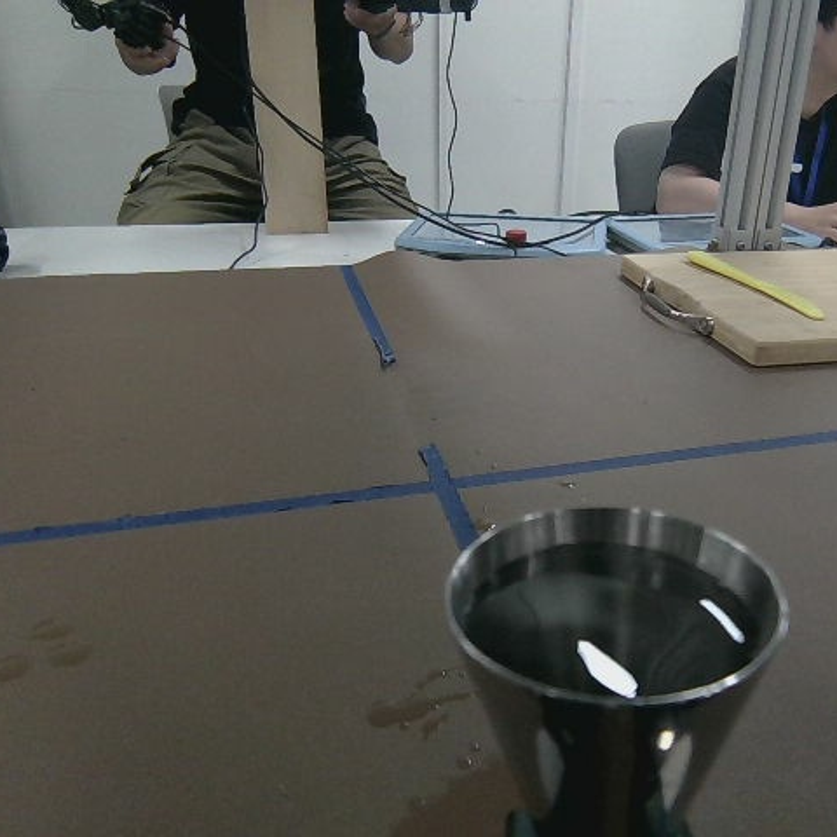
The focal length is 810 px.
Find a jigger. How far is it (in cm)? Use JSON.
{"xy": [618, 632], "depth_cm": 18.7}
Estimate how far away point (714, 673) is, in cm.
17.3
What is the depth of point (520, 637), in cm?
17.7
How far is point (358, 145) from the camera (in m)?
1.614
